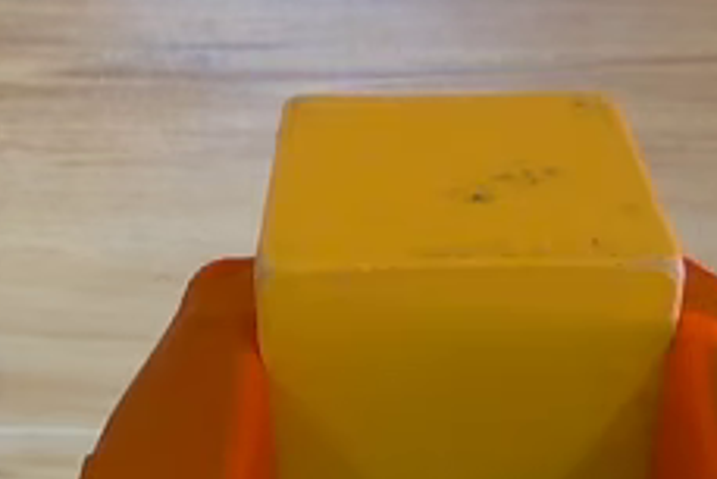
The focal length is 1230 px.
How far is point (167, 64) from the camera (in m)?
0.269
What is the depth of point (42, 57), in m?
0.268
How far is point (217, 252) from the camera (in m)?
0.291
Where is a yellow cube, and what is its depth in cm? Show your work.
Location: (468, 267)
Edges: (261, 333), (671, 333)
Span in pixels = 671 - 261 = 410 px
Real span ≈ 4.0 cm
Depth = focal length · real span / span in pixels = 1230 · 4.0 / 410 = 12.0 cm
